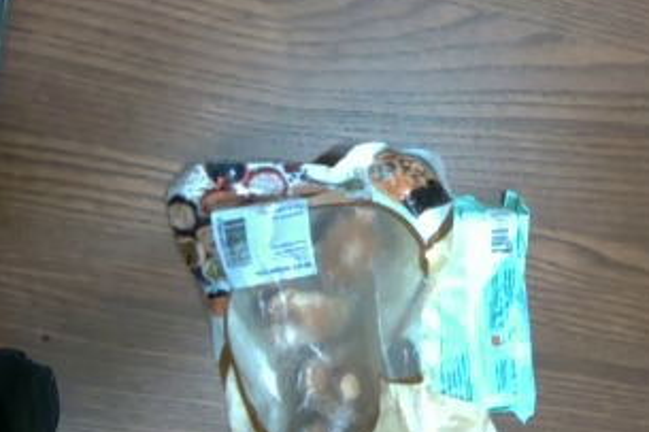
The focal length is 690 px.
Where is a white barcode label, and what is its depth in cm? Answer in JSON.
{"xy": [260, 233], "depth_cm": 34.1}
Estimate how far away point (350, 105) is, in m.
0.389
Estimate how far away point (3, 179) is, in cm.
34.1
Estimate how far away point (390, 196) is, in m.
0.359
